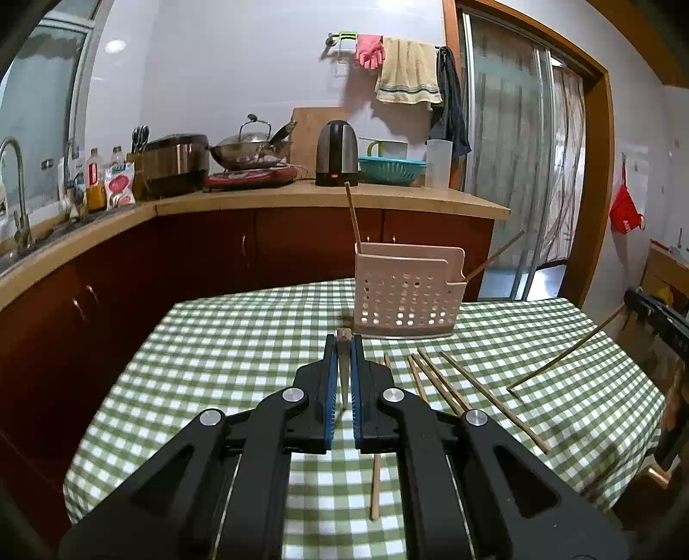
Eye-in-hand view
Q: Is the spot at (x=416, y=329) more in the foreground than the spot at (x=506, y=156)?
A: yes
Q: Depth ordering question: the spot at (x=153, y=409) in front of the spot at (x=136, y=158) relative to the camera?
A: yes
Q: How far from the camera would you say the spot at (x=324, y=327) is? Round it.
A: 18in
Q: Which one is less deep in the scene, the spot at (x=276, y=411) or the spot at (x=539, y=226)?
A: the spot at (x=276, y=411)
